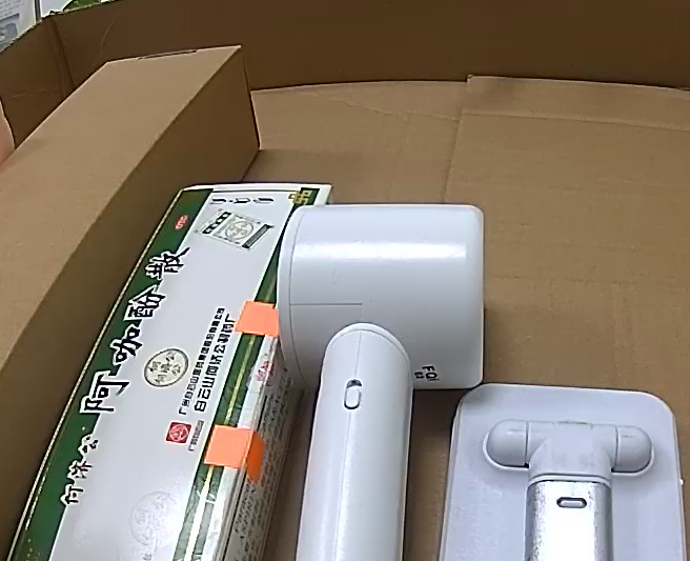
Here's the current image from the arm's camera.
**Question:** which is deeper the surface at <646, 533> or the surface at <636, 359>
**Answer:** surface at <636, 359>

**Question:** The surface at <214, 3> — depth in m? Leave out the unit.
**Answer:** 0.358

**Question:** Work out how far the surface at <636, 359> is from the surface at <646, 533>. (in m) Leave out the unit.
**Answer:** 0.072

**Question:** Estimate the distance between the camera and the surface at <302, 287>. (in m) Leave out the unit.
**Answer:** 0.175

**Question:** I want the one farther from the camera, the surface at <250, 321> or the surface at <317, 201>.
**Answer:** surface at <317, 201>

